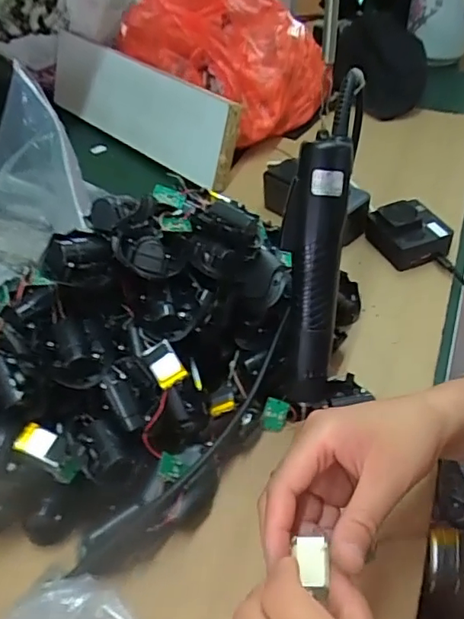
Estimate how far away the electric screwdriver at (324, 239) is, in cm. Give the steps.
Edge pixels: (348, 71), (337, 398)
True size across the view ≈ 24.3 cm
Size in pixels = √((348 − 337)² + (398 − 71)²) = 327 px
Focal length ≈ 540 px
Distance from the camera = focal length × true size ÷ size in pixels = 540 × 24.3 ÷ 327 = 40.1 cm
